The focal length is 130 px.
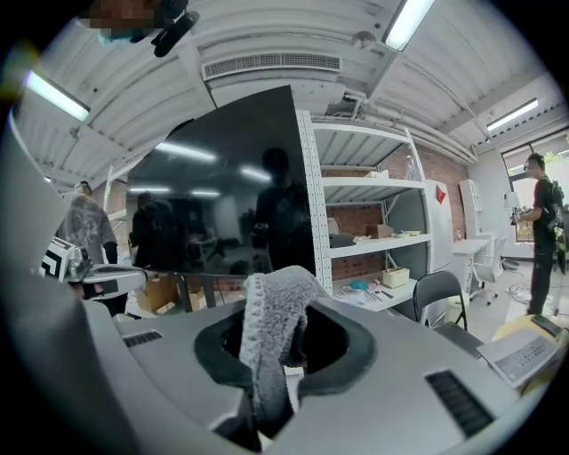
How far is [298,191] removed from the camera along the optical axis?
1.331ft

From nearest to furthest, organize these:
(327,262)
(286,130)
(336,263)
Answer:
(286,130)
(327,262)
(336,263)

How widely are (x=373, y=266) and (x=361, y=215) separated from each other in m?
0.663

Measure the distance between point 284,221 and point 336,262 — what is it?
1277 millimetres

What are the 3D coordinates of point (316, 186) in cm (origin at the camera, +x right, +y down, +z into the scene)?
(17.9, -25.1, 78.1)

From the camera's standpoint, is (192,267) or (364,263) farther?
(364,263)

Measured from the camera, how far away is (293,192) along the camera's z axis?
1.337ft

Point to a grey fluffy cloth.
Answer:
(272, 328)

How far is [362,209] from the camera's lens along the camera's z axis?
5.008 feet

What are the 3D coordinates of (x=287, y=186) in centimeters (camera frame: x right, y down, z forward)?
(0.4, -13.0, 41.0)

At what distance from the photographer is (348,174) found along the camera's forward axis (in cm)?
149.8

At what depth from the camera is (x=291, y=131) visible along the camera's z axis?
0.402 m

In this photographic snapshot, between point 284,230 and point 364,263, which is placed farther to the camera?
point 364,263

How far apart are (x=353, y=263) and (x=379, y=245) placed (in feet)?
2.634

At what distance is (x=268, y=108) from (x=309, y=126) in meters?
0.539

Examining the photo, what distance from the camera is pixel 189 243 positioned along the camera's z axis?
1.579 ft

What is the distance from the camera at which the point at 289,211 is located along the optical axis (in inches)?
16.20

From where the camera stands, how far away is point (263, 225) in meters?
0.425
